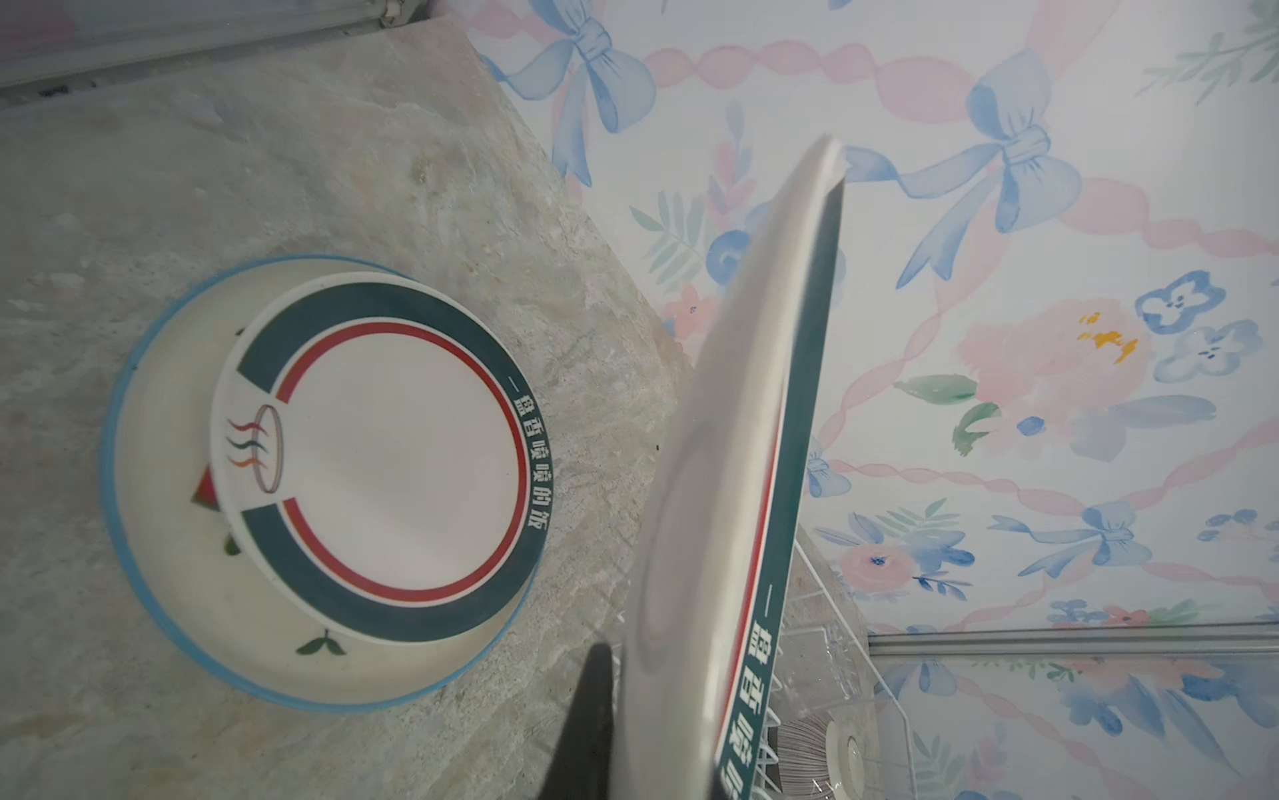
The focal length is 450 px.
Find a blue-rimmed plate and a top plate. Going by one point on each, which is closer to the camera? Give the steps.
Blue-rimmed plate: pixel (202, 587), depth ≈ 16.1 cm
Top plate: pixel (380, 448), depth ≈ 23.5 cm
Depths: 16.1 < 23.5
Answer: blue-rimmed plate
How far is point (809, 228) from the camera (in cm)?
8.0
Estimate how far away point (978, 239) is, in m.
0.439
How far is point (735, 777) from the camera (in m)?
0.088
